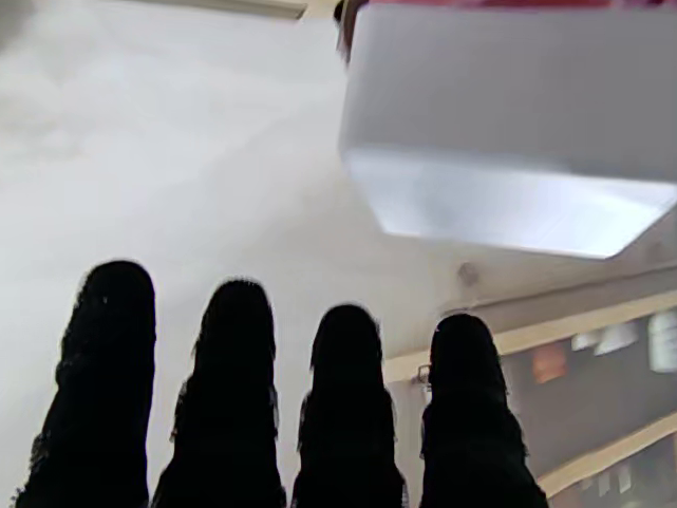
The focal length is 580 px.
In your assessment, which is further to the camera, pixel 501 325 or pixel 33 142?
pixel 501 325

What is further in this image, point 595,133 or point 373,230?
point 373,230

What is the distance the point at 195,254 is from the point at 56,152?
0.165m

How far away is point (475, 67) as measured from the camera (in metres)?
0.104

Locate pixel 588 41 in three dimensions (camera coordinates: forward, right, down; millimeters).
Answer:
(99, 44, -38)

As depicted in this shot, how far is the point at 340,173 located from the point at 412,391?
0.274 metres

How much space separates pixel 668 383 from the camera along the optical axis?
93.7 cm

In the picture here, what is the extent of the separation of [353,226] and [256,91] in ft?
0.639

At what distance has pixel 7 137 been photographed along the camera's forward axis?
0.533 meters

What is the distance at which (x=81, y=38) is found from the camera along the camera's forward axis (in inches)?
22.39

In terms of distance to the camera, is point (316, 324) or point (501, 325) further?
point (501, 325)

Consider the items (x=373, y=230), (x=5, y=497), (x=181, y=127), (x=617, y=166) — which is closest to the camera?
(x=617, y=166)

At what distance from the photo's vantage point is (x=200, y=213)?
61.6cm

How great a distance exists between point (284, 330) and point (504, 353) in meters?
0.311

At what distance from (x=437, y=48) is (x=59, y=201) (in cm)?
53.1

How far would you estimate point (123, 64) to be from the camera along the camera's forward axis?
58.6cm

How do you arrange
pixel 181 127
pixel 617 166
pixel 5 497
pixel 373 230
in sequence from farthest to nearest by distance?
pixel 373 230
pixel 181 127
pixel 5 497
pixel 617 166

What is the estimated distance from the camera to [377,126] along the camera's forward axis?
107 millimetres

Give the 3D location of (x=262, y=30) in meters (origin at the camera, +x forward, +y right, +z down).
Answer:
(0.665, -0.089, -0.263)

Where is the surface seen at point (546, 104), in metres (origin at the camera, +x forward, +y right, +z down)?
(0.100, 0.037, -0.027)

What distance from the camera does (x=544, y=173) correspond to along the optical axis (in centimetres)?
9.9

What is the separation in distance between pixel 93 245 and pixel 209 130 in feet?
0.562

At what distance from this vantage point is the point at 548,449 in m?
0.792
